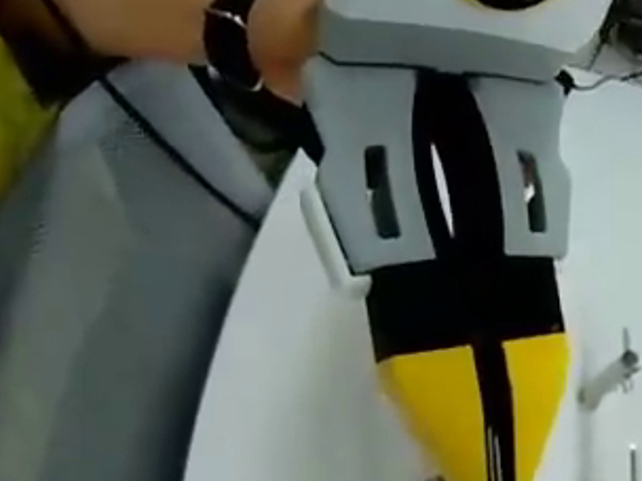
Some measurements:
- camera-to-pixel <180, 304> distance: 11.9 inches
- pixel <510, 336> vs pixel <199, 100> nearer camera: pixel <510, 336>
- straight-line distance pixel <106, 178> to pixel <237, 11>: 5.3 inches
- pixel <634, 180> distance from lens: 13.4 inches
- pixel <106, 178> distance from viewpoint: 10.0 inches
- pixel <231, 182> depth (from camera): 13.1 inches
- distance from camera to pixel <237, 11>: 6.8 inches
